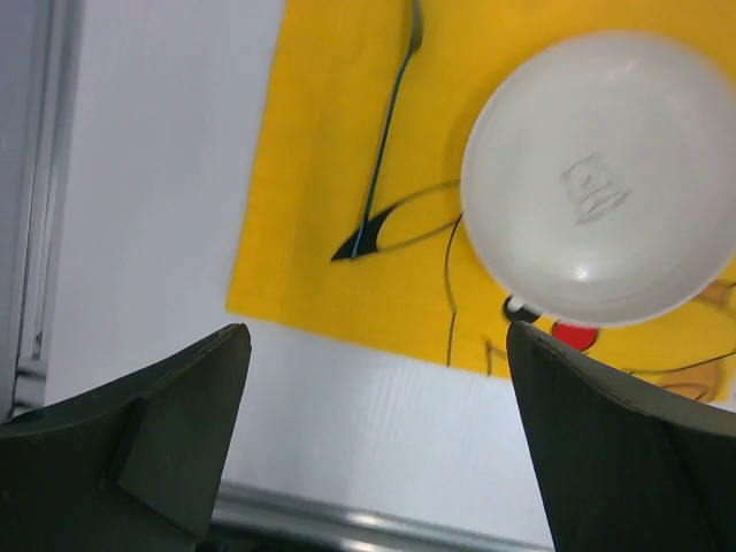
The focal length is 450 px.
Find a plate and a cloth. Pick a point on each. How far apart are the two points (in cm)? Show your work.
Plate: pixel (599, 177), depth ≈ 32.7 cm
Cloth: pixel (418, 296), depth ≈ 34.8 cm
Gap in the image plane ≈ 15.8 cm
Depth gap = 34.8 - 32.7 = 2.1 cm
Distance = sqrt(gap in the image plane^2 + depth gap^2) = sqrt(15.8^2 + 2.1^2) = 15.9 cm
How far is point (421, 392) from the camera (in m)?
0.357
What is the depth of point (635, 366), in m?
0.341
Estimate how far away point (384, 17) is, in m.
0.331
